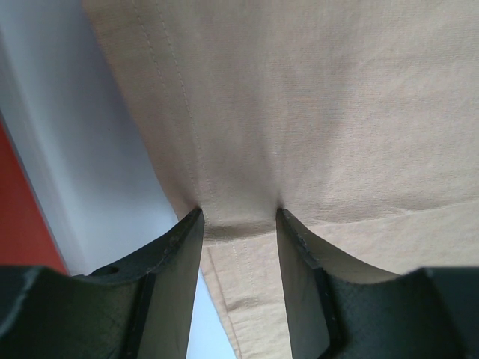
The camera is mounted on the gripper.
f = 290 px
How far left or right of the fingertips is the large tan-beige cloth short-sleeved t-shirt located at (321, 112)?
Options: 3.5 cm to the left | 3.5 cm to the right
3.5 cm to the right
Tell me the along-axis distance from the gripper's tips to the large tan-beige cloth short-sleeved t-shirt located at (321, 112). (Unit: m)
0.018 m
